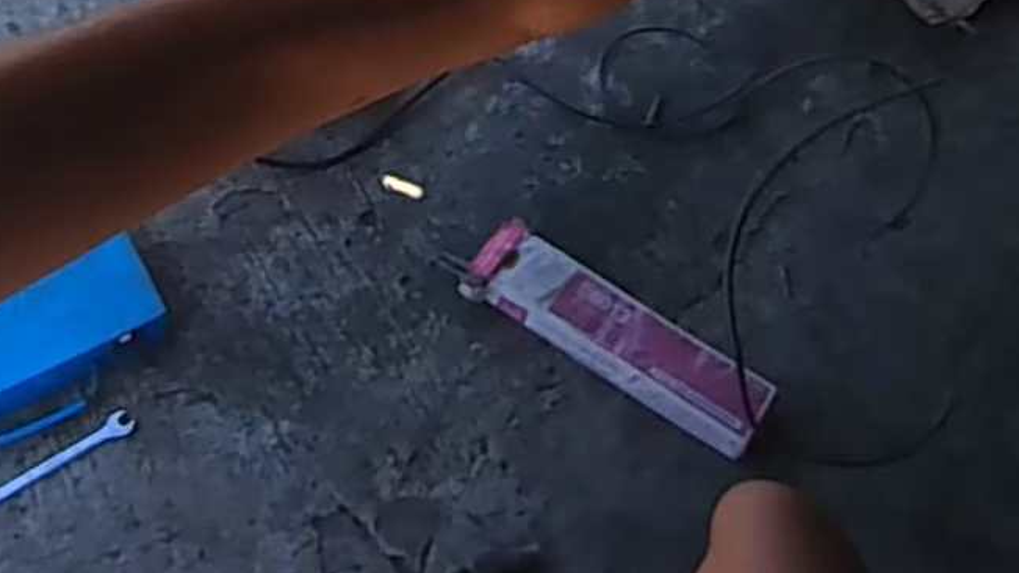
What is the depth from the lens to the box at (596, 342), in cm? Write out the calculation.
Opposite edges: (478, 251), (759, 426)
Actual span across the view ≈ 34.3 cm
Span in pixels = √((759 − 478)² + (426 − 251)²) = 331 px
Focal length ≈ 1040 px
Distance from the camera = focal length × actual span ÷ span in pixels = 1040 × 34.3 ÷ 331 = 107.8 cm
